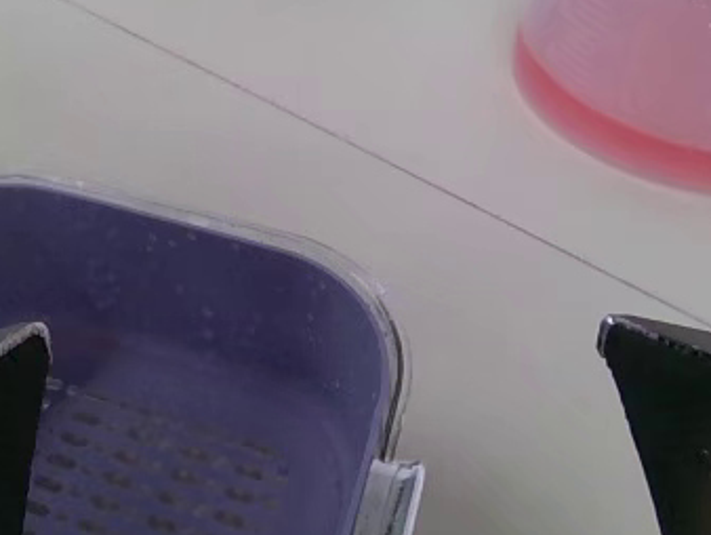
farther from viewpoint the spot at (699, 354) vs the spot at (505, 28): The spot at (505, 28).
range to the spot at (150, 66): 15.2 inches.
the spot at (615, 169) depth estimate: 14.1 inches.
